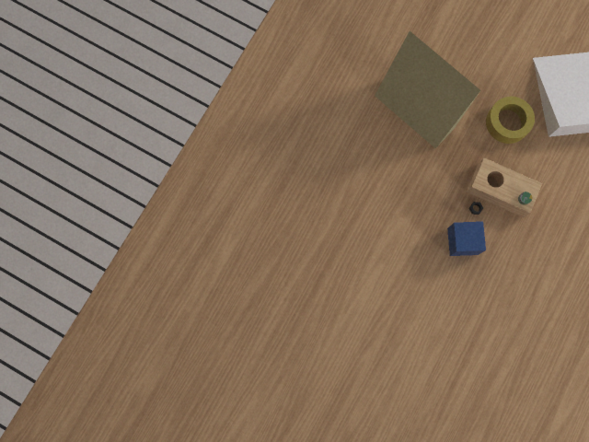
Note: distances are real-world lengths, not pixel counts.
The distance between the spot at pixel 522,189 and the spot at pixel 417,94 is 156 millimeters.
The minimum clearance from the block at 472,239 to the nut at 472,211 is 15 millimeters.
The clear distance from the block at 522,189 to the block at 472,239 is 33 millimeters.
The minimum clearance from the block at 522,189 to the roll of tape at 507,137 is 34 millimeters.
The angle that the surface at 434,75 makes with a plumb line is 16°.
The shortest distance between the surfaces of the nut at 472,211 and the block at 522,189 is 7 millimeters.
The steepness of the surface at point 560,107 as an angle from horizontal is 19°.
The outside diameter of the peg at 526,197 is 13 millimeters.
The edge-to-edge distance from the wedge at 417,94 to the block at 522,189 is 47 millimeters.
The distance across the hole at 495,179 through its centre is 19 millimeters.
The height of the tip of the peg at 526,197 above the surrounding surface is 7 millimeters.
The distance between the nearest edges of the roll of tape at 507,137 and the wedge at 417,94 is 38 millimeters.
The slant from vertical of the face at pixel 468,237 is 90°.
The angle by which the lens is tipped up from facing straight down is 12°.
